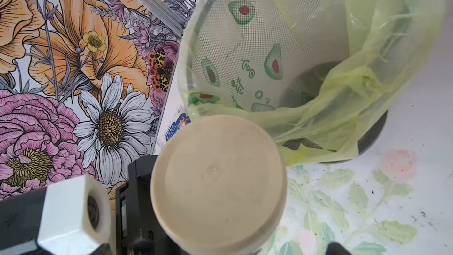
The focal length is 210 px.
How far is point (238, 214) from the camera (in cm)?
10.9
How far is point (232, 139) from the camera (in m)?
0.132
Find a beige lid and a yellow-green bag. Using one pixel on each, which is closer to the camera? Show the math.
Beige lid: pixel (218, 174), depth ≈ 12.2 cm
Yellow-green bag: pixel (325, 5), depth ≈ 30.0 cm
Compare the depths: 12.2 < 30.0
Closer to the camera: beige lid
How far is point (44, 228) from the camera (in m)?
0.103
